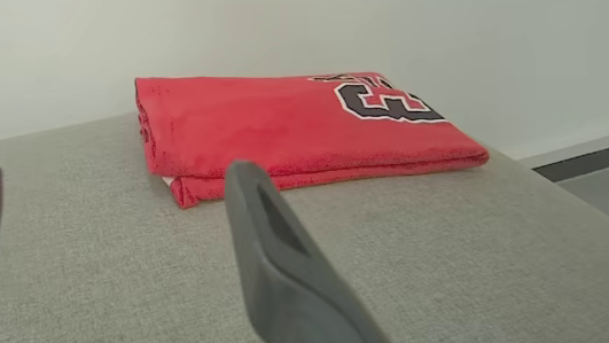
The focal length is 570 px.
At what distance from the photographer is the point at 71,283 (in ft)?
0.906

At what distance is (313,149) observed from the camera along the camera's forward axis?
37.5 cm

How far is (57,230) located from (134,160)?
94mm

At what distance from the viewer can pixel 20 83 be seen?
1.839 ft

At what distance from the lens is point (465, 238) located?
34.1 centimetres

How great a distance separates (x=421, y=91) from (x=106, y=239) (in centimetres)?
58.2

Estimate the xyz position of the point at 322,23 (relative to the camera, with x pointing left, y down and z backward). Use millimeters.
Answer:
(-20, -177, -700)

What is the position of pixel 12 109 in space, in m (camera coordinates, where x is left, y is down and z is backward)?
(0.320, -0.071, -0.568)

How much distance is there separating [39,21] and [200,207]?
0.343 metres

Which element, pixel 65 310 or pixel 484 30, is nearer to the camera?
pixel 65 310

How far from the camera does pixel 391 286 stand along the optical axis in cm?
30.2

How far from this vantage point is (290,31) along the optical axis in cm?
68.6

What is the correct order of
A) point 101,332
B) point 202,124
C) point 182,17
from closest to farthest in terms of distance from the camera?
point 101,332 → point 202,124 → point 182,17

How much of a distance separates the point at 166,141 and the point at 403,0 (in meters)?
0.477

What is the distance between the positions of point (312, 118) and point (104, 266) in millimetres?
180

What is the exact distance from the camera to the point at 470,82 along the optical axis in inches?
32.95

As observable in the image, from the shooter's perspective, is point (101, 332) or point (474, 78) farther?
point (474, 78)

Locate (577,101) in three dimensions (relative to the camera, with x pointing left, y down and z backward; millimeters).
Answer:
(-379, -101, -941)

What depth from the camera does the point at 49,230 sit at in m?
0.313

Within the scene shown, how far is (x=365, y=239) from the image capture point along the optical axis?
332 millimetres

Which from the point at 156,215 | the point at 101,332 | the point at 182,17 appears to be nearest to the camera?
the point at 101,332

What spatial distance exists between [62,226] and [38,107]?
324 mm

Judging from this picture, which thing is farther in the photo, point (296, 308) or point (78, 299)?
point (78, 299)
